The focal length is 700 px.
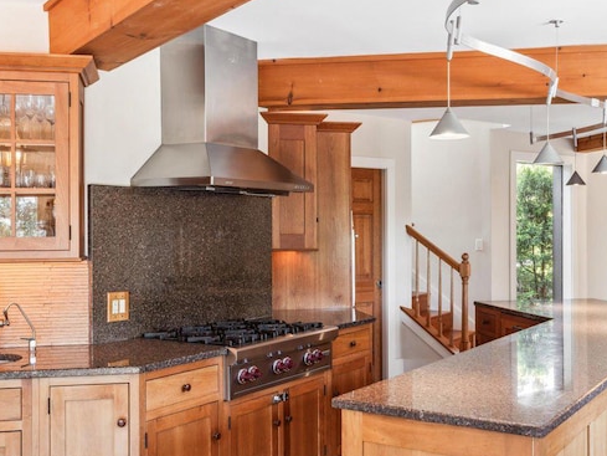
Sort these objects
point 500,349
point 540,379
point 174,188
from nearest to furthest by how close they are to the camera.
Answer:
1. point 540,379
2. point 500,349
3. point 174,188

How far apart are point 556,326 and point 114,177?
261cm

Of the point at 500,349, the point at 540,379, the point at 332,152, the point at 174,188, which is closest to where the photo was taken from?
the point at 540,379

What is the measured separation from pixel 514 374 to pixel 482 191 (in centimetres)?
516

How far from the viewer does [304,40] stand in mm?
4094

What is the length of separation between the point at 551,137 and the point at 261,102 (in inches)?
106

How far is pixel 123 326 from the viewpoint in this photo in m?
3.75

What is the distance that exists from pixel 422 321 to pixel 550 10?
362 cm

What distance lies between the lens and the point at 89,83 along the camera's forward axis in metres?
3.51

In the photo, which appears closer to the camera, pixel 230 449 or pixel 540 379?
pixel 540 379

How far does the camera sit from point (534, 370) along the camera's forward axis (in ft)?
8.96

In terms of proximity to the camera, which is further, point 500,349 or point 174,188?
point 174,188

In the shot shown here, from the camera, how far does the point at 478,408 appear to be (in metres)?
2.14

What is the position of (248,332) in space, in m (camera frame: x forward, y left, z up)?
(3.78, 0.30, -0.57)

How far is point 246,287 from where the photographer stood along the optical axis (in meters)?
4.56

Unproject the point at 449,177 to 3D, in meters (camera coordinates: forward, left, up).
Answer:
(7.82, -1.65, 0.57)

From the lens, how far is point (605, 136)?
23.6 feet

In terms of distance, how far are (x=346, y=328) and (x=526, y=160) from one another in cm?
437

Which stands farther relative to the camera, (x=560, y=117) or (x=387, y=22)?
(x=560, y=117)

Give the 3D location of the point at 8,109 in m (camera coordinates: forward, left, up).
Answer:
(3.22, 1.37, 0.55)

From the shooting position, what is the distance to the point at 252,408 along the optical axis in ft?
11.7

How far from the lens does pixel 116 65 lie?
11.4 feet

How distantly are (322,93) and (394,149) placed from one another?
92.2 inches
